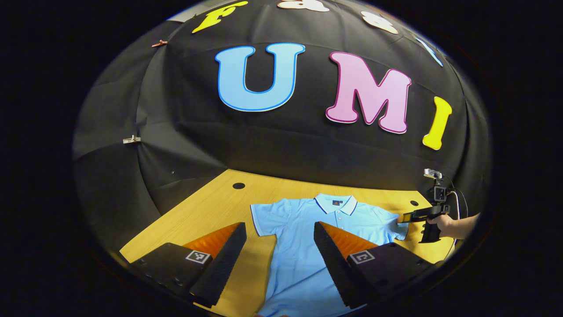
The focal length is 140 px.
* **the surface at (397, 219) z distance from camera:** 13.6 inches
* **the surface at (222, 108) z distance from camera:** 18.3 inches
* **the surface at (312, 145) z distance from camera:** 19.8 inches
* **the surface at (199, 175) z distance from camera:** 24.5 inches
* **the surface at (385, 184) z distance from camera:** 21.0 inches
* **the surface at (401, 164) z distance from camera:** 18.5 inches
